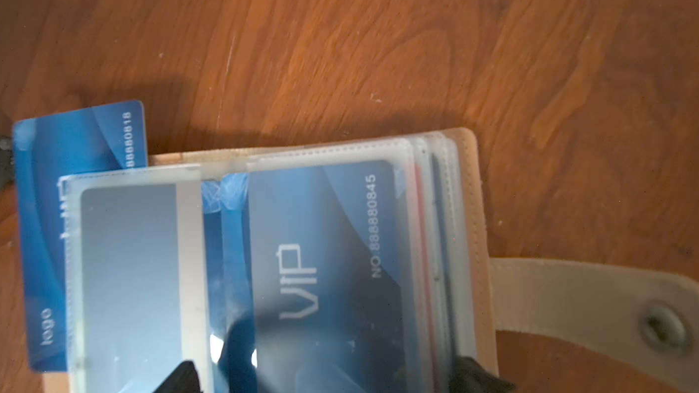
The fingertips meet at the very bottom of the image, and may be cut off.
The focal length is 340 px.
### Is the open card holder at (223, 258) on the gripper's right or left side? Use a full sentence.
Compared with the jaws, the open card holder at (223, 258) is off to the left.

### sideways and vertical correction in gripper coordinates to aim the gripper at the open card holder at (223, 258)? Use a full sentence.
Aligning the claw with the open card holder at (223, 258) in gripper coordinates takes 3.2 cm left and 2.5 cm up.

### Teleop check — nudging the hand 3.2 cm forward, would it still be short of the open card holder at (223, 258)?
No

